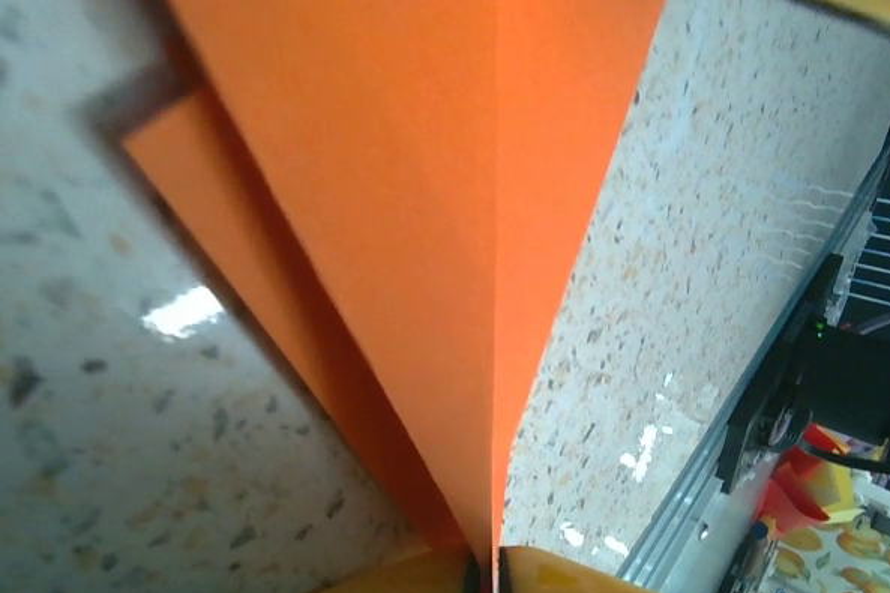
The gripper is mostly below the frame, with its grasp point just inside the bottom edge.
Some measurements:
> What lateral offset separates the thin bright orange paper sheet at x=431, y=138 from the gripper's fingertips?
Left 0.6 centimeters
